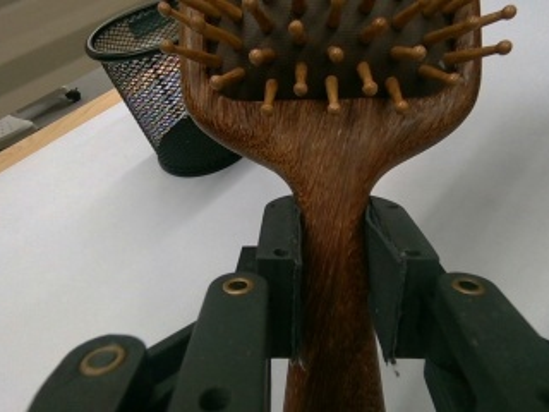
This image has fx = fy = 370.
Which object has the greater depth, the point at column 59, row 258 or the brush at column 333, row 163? the point at column 59, row 258
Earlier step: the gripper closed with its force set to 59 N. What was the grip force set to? The grip force was set to 59 N.
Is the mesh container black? Yes, the mesh container is black.
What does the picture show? A dark gripper holds a wooden paddle hairbrush by its handle above a white surface, with a black mesh cup behind it.
